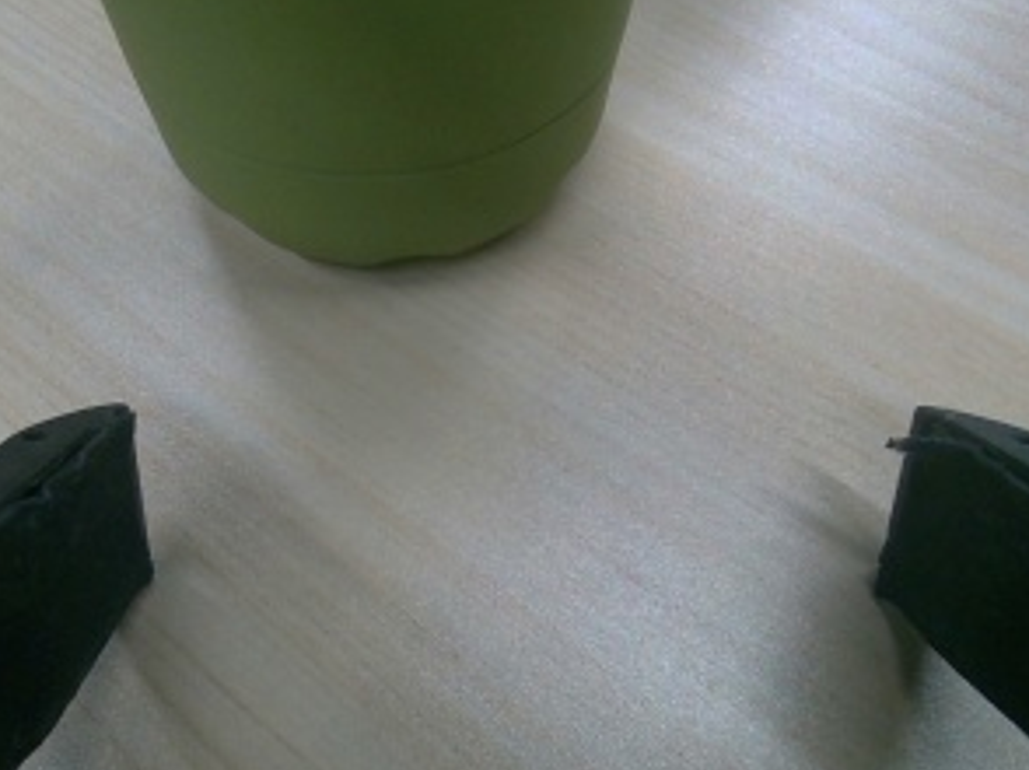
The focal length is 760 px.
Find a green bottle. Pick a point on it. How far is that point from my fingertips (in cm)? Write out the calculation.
Where the fingertips would meet: at (500, 422), depth: about 11.2 cm
Green bottle: at (376, 89), depth: about 8.0 cm
Forward = object depth - fingertip depth = 8.0 - 11.2 = -3.2 cm
Right of the fingertips: about -1.6 cm
Down from the fingertips: about -3.7 cm
Straight-line distance = sqrt(forward^2 + right^2 + down^2) = sqrt((-3.2)^2 + (-1.6)^2 + (-3.7)^2) = 5.1 cm
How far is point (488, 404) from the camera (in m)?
0.108
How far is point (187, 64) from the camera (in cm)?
8.2
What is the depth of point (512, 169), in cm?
10.0
